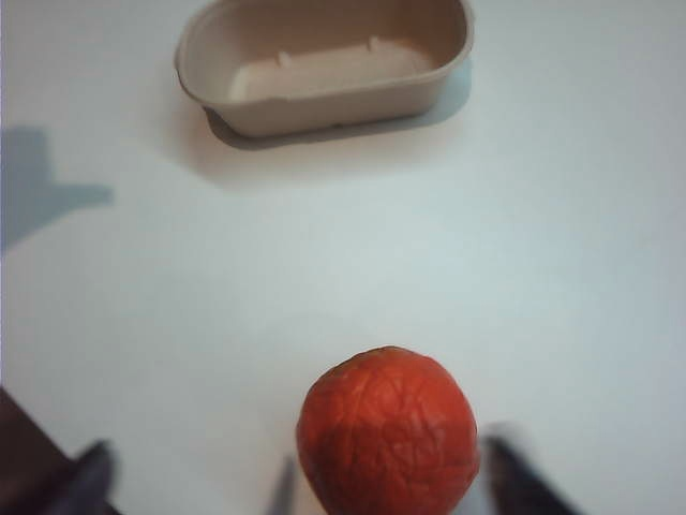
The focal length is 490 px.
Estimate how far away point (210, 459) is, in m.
0.24
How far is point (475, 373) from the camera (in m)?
0.25
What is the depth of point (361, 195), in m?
0.31
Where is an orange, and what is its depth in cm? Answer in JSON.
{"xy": [388, 429], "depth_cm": 17.4}
